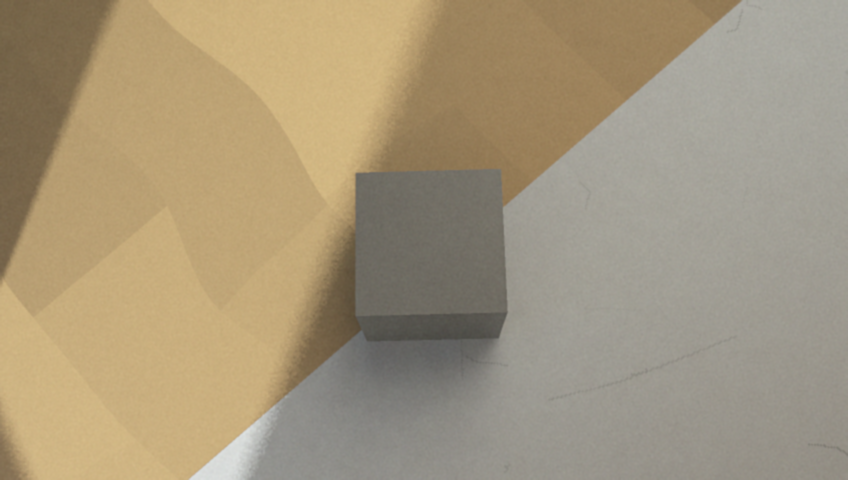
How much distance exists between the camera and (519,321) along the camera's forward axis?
292mm

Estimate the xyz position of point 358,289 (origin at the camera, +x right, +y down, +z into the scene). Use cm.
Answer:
(-1.7, 1.3, 25.4)

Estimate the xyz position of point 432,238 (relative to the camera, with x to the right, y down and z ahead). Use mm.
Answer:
(2, 0, 258)

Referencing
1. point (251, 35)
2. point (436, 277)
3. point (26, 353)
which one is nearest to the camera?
point (436, 277)

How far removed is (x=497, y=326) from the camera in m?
0.27

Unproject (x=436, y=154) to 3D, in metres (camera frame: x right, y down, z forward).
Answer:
(0.004, -0.028, 0.307)

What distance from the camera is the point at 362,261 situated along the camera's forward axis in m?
0.26

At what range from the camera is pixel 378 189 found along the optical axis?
262mm

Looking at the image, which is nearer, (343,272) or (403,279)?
(403,279)

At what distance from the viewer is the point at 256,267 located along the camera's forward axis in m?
0.30

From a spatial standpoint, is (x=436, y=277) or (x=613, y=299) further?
(x=613, y=299)

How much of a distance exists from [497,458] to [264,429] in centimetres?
7.0

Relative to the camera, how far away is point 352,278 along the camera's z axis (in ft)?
0.97

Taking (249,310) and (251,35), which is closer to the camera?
(249,310)

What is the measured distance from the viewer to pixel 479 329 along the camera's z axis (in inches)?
10.84

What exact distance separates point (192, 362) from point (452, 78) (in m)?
0.12

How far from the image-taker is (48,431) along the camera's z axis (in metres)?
0.29

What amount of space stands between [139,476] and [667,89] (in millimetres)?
205

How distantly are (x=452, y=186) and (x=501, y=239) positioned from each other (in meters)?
0.02

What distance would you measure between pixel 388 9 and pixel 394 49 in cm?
1.5

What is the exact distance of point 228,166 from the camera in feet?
1.01

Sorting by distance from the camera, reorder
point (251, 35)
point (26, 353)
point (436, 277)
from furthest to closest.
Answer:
point (251, 35), point (26, 353), point (436, 277)
